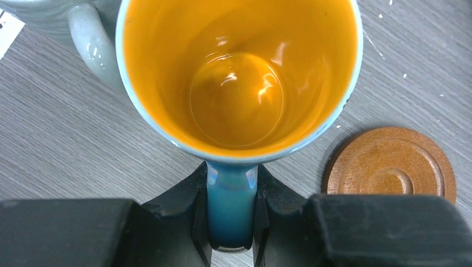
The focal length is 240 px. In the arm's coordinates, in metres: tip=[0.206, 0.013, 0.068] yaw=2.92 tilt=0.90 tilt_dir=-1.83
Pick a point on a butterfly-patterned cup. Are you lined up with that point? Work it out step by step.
Butterfly-patterned cup: at (239, 72)
Where the gripper would land if lowered vertically: (231, 163)
Error right in the image ≈ 0.004 m
Error up in the image ≈ 0.057 m
Image right, in the arm's axes = (cos(yaw), sin(yaw)) = (cos(2.92), sin(2.92)) = (-0.976, 0.220)
Image up, in the arm's axes = (-sin(yaw), cos(yaw)) = (-0.220, -0.976)
Move = error right × image right + error up × image up = 0.004 × (-0.976, 0.220) + 0.057 × (-0.220, -0.976) = (-0.016, -0.055) m
Target = tip + move = (0.206, 0.013) + (-0.016, -0.055) = (0.190, -0.042) m
Distance to move = √((-0.016)² + (-0.055)²) = 0.057 m
Lined up (within 0.02 m)? 0.057 ≥ 0.02, so no
